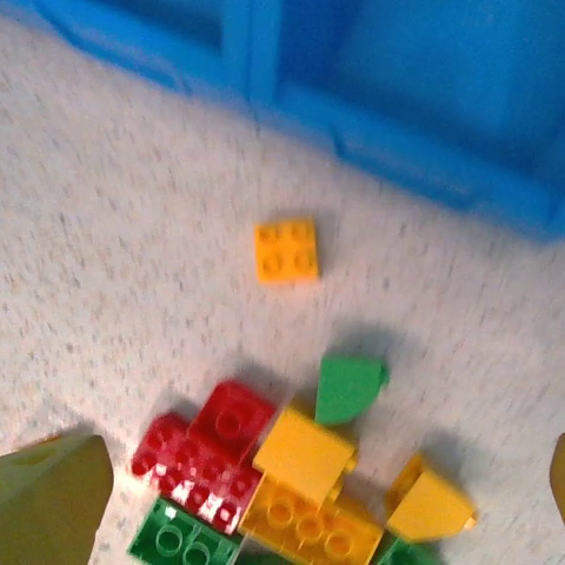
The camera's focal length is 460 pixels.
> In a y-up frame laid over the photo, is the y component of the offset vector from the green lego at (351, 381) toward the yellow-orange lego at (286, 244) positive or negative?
Positive
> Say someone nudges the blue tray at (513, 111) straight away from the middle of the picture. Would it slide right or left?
Right
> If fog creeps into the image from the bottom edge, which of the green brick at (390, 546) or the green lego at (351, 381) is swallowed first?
The green brick
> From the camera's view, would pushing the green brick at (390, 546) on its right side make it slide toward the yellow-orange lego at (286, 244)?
Yes
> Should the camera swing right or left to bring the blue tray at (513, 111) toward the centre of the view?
Right
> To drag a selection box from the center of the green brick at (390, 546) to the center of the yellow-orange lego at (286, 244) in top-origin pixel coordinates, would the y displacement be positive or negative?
Negative
